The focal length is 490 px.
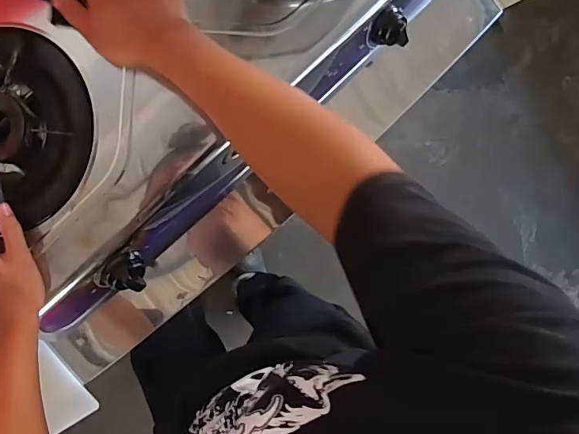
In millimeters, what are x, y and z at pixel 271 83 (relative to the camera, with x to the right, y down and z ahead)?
(-14, -110, 394)

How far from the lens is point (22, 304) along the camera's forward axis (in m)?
0.424

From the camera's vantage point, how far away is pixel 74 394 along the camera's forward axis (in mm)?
580

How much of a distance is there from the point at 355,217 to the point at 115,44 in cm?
27.2

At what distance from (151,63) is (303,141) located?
158 mm

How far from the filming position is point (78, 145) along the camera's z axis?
46.0 cm

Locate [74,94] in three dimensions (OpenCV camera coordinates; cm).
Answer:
(-21.8, -12.3, 45.0)

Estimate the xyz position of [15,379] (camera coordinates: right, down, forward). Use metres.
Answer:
(-0.240, 0.159, 0.376)

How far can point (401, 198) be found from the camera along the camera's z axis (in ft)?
1.140

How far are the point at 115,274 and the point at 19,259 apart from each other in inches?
4.43

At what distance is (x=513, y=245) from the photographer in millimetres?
1531

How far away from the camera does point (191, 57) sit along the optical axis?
0.401 metres

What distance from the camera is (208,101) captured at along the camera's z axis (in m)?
0.410

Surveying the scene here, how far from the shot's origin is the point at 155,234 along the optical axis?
519 millimetres

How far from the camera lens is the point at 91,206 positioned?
47.5cm
